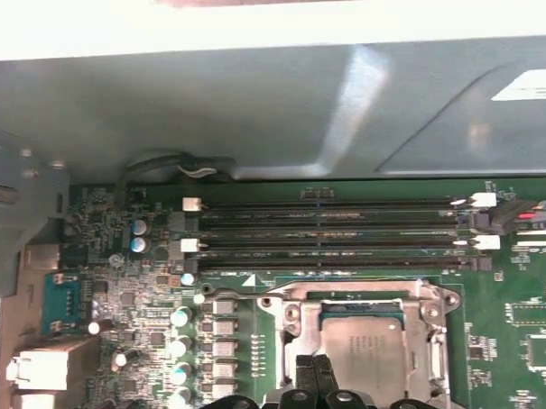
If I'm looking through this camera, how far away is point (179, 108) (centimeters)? About 10.6 cm.
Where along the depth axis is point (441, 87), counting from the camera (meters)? About 0.084 m.
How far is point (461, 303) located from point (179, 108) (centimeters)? About 16.4 cm.
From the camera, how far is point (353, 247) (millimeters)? About 184 mm.
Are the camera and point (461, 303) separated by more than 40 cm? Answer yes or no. No.
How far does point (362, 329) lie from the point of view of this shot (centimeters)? About 17.3 cm.
